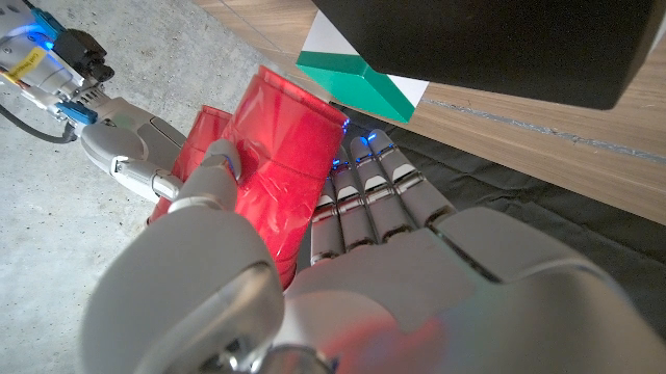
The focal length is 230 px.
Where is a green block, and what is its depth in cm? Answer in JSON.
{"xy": [364, 88], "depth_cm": 28.1}
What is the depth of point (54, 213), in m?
0.70
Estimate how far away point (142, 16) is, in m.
0.64
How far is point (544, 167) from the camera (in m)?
0.45
